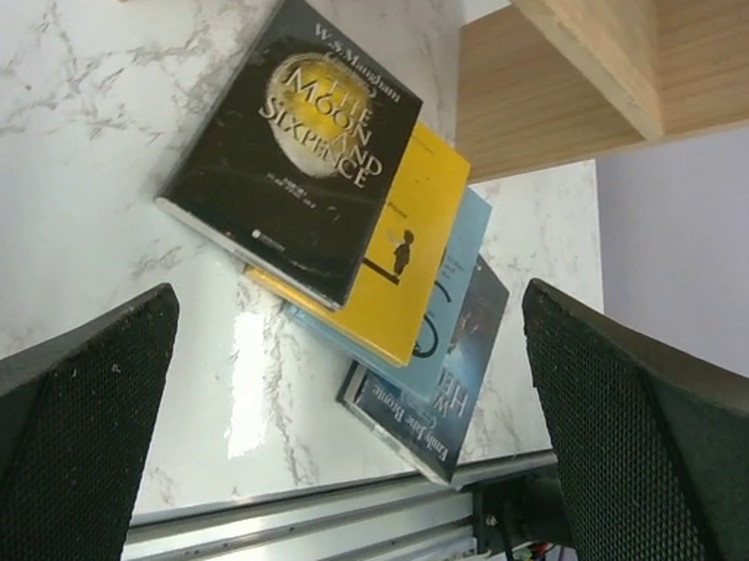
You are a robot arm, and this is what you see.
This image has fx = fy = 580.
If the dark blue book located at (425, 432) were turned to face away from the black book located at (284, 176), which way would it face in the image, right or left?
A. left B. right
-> B
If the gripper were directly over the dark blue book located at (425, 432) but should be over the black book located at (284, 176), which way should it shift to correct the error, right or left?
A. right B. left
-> B
